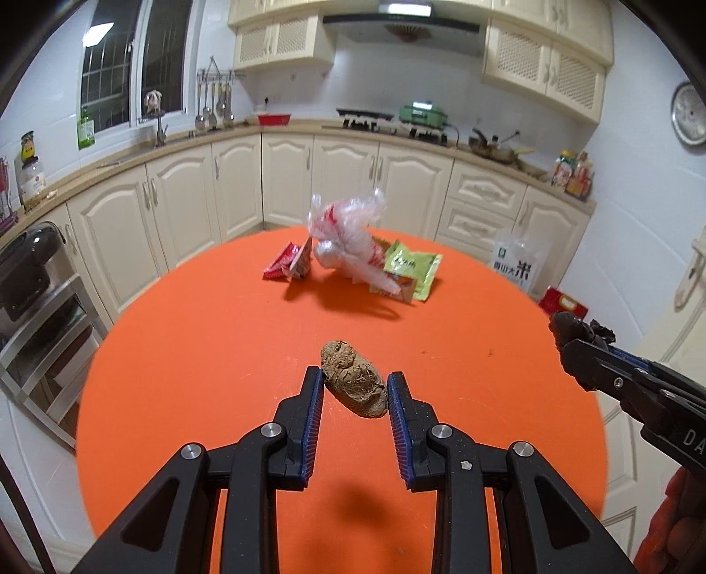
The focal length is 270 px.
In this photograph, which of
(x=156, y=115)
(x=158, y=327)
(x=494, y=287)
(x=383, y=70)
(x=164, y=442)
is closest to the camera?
(x=164, y=442)

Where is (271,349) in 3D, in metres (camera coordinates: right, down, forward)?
(-0.106, 0.052, 0.339)

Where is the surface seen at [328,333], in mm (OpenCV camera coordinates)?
(-37, 34, 371)

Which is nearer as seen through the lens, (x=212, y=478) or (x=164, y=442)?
(x=212, y=478)

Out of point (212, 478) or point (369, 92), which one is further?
point (369, 92)

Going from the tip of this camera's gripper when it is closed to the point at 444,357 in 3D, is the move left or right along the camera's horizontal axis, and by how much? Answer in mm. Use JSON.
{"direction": "right", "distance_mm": 115}

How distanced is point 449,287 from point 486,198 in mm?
1169

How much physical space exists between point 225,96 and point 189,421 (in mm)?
2451

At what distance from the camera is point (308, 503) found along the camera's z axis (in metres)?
0.207

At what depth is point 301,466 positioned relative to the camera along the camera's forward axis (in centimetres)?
6.9

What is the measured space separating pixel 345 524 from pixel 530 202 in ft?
5.275

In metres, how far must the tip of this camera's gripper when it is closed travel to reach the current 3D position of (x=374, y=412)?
0.018

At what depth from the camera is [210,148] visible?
1.272m

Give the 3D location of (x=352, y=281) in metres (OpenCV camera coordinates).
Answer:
(-0.005, -0.042, 0.453)

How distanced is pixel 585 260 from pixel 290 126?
6.333 feet

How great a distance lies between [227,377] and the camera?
0.298m

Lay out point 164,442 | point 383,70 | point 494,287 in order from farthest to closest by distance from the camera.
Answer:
point 383,70 → point 494,287 → point 164,442

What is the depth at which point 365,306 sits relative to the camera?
42.1cm

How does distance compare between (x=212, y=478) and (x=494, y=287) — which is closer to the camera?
(x=212, y=478)

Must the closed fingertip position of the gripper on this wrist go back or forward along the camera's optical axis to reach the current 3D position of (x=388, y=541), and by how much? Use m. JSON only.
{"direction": "forward", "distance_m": 0.053}

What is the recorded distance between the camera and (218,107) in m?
1.632

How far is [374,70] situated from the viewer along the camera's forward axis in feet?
5.038

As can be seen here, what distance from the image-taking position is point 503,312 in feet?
1.457

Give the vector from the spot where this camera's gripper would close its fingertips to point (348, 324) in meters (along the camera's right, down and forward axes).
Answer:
(-0.010, -0.012, 0.259)

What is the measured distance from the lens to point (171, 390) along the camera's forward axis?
0.881 feet

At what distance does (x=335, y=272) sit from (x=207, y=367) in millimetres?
263

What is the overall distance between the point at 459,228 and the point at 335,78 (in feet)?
5.065
